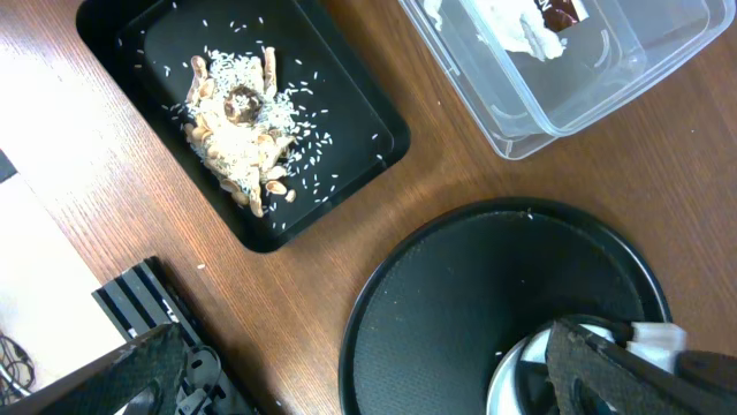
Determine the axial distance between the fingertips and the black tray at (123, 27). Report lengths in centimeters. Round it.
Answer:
Something like 33 cm.
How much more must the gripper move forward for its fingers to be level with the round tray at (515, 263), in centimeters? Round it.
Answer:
Looks like 26 cm.
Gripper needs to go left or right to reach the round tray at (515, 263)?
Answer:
Right, I think.
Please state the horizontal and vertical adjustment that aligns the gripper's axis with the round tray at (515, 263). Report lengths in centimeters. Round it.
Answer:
It's 16 cm right and 16 cm down.
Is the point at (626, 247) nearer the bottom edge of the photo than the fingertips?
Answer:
No.
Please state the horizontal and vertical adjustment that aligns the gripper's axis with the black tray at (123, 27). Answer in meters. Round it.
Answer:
Move 0.24 m left and 0.07 m up.
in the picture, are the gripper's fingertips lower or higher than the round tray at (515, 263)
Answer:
The gripper's fingertips are lower in the picture.
